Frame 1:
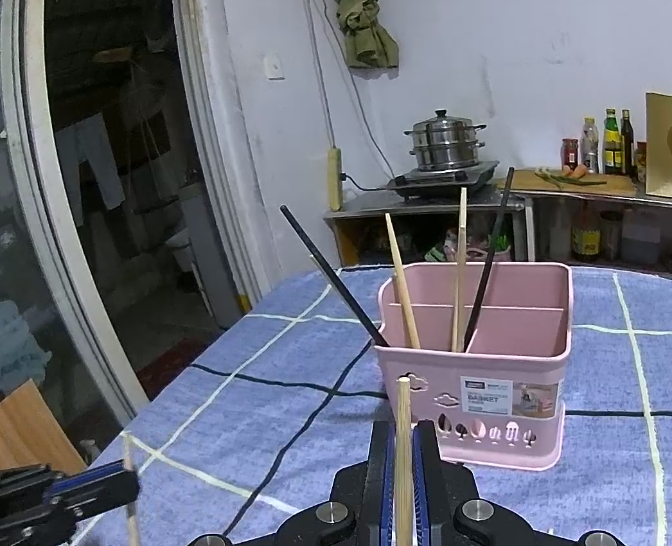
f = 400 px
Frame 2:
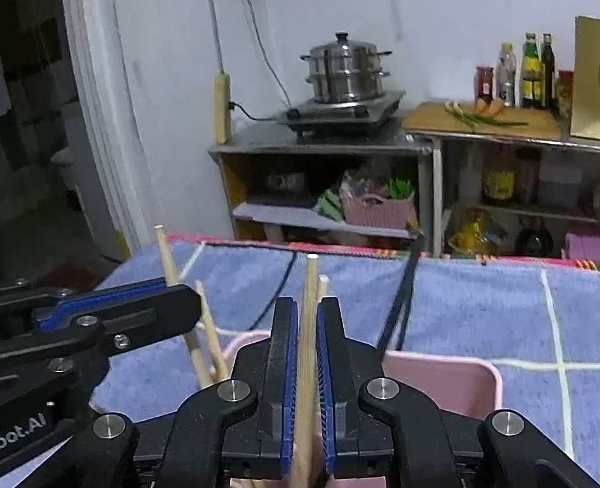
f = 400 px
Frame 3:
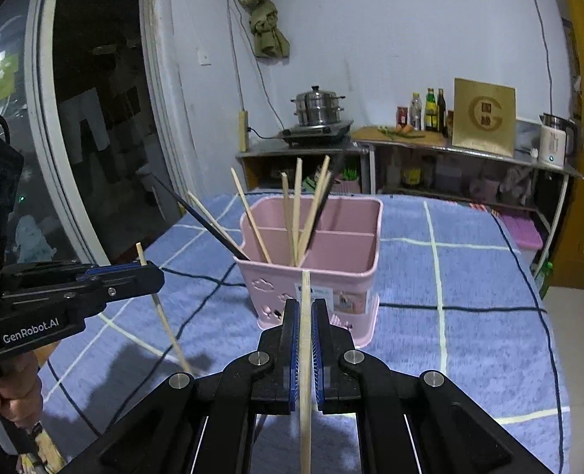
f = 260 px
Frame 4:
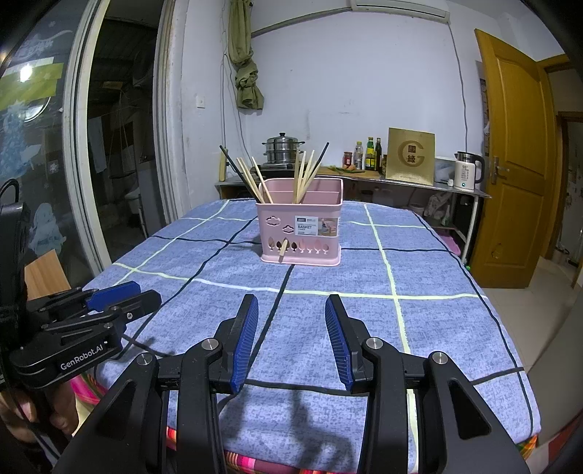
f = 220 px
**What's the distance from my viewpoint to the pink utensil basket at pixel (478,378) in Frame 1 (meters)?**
0.25 m

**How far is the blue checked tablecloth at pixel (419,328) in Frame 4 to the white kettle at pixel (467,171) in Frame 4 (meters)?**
1.26 m

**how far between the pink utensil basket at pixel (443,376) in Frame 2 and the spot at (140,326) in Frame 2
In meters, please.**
0.15 m

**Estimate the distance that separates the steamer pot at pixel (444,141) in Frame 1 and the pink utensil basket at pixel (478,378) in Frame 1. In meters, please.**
1.23 m

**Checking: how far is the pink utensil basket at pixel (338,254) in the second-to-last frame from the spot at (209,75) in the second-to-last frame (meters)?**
1.30 m

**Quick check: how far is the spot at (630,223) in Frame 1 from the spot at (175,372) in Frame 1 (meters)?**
2.28 m

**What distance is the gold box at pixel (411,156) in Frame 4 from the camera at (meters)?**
1.07 m

